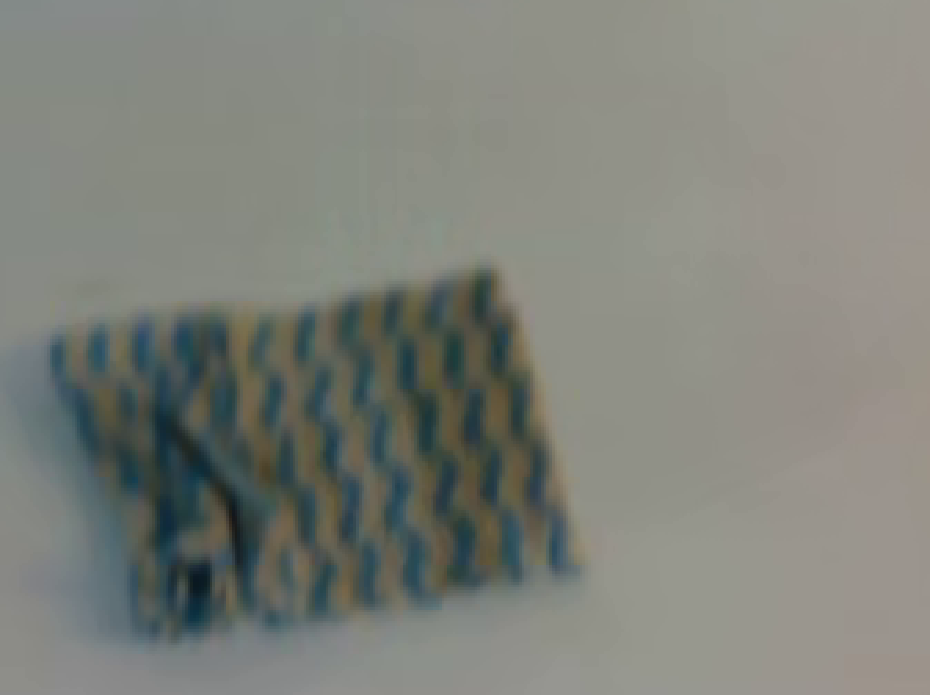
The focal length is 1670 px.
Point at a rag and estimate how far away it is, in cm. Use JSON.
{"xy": [315, 450], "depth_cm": 46.3}
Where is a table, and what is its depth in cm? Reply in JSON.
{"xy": [757, 15], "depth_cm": 53.7}
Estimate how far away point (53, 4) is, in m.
0.585
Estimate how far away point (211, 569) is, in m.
0.431
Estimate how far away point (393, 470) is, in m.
0.456
